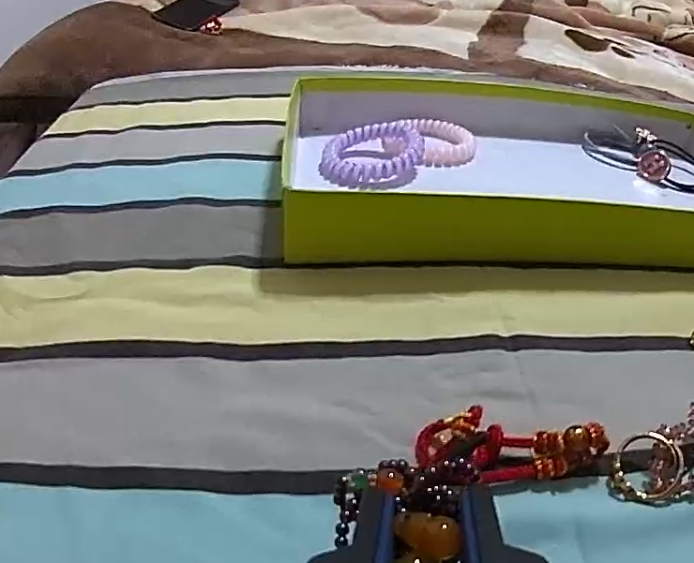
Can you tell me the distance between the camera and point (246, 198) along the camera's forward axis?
282 mm

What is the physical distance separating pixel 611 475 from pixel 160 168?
10.67 inches

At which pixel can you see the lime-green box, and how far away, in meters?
(526, 233), 0.230 meters

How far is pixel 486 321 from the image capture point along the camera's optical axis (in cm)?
21.0

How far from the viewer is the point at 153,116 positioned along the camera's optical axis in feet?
1.226

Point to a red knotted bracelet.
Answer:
(526, 444)

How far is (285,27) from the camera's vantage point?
0.809m

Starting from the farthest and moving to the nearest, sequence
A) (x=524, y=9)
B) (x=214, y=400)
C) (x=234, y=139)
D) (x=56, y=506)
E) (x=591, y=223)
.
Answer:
(x=524, y=9)
(x=234, y=139)
(x=591, y=223)
(x=214, y=400)
(x=56, y=506)

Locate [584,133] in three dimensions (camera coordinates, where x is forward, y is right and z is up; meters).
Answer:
(0.357, 0.156, 0.104)

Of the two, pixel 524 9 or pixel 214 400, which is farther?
pixel 524 9

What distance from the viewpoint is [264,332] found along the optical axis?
0.205 metres

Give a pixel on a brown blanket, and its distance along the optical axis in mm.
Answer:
(620, 4), 1175 mm

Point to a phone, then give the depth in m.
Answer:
(193, 8), 0.836 m

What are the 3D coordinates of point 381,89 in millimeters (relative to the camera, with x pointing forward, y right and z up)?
(343, 18, 119)

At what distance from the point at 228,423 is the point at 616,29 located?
1.189 meters

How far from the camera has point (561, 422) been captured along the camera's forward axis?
0.172 metres

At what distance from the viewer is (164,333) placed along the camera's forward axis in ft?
0.668

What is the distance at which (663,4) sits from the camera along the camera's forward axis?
1186 mm

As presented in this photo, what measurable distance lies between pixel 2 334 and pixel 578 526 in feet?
0.715

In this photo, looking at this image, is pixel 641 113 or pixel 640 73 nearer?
pixel 641 113

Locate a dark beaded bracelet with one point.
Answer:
[428, 542]

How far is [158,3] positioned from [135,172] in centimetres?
68.7
